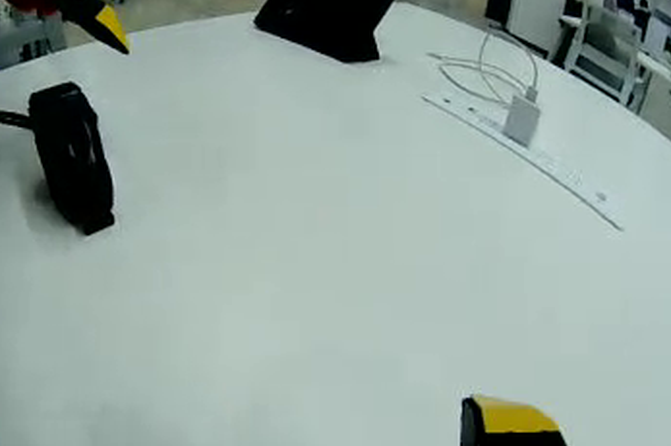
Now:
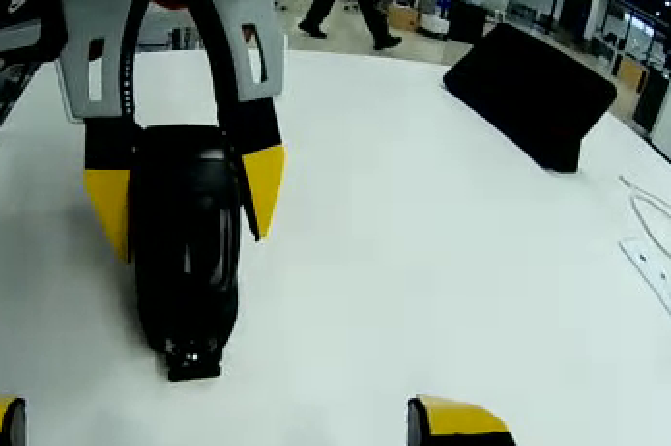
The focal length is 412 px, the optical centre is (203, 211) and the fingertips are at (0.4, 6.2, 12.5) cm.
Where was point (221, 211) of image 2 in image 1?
[83, 121]
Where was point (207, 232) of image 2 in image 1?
[79, 131]
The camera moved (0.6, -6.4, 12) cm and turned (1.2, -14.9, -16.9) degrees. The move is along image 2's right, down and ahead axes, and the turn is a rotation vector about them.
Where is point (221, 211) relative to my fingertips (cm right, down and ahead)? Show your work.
In image 1: (83, 121)
Lens distortion: too large to triangulate
Estimated depth ≈ 15.6 cm
Right of the camera = (x − centre x) × depth / focal length = (221 − 203) × 15.6 / 412 = 0.7 cm
Down from the camera = (y − centre y) × depth / focal length = (211 − 211) × 15.6 / 412 = 0.0 cm
Offset = (right, down, depth) − fingertips = (0.7, 0.0, 15.6) − (0.4, 6.2, 12.5) = (0.3, -6.2, 3.1) cm
Between the fingers? no
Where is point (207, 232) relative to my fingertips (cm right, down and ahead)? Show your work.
In image 1: (79, 131)
Lens distortion: too large to triangulate
Estimated depth ≈ 15.4 cm
Right of the camera = (x − centre x) × depth / focal length = (207 − 203) × 15.4 / 412 = 0.1 cm
Down from the camera = (y − centre y) × depth / focal length = (232 − 211) × 15.4 / 412 = 0.8 cm
Offset = (right, down, depth) − fingertips = (0.1, 0.8, 15.4) − (0.4, 6.2, 12.5) = (-0.3, -5.4, 2.9) cm
Between the fingers? no
